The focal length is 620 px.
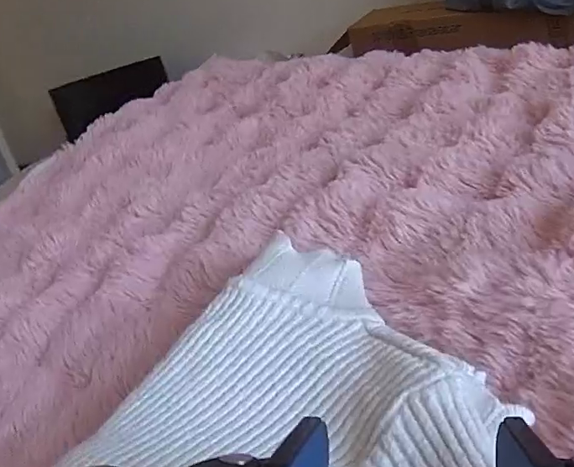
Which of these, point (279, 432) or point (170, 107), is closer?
point (279, 432)

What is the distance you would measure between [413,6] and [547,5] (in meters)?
0.442

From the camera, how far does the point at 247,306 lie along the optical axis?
0.316 metres

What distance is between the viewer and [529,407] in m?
0.226

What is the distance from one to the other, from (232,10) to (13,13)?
3.861 feet

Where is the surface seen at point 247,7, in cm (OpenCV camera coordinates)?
(-14.1, -68.7, 182.4)

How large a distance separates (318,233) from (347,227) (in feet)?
0.064

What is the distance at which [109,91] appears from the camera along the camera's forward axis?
2171 mm

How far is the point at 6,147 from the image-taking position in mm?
2656

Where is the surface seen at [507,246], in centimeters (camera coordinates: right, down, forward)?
(11.9, 0.6, 32.3)

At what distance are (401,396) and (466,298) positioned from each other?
86 millimetres

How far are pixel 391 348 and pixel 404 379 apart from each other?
0.083ft

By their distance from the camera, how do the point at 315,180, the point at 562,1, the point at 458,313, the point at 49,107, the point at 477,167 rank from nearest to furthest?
the point at 458,313, the point at 477,167, the point at 315,180, the point at 562,1, the point at 49,107

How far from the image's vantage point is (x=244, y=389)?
0.272 metres

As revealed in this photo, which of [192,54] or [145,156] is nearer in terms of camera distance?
[145,156]

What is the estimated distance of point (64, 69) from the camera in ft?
7.864

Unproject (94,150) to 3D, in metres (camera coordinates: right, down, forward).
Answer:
(-0.228, -0.098, 0.705)

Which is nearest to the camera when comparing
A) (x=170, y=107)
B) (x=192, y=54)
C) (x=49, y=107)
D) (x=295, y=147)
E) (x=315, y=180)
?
(x=315, y=180)

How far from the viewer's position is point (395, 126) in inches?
21.31

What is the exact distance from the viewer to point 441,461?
0.646 feet

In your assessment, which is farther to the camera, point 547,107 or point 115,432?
point 547,107

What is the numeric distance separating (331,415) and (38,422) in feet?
0.677

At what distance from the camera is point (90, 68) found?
2.319 m
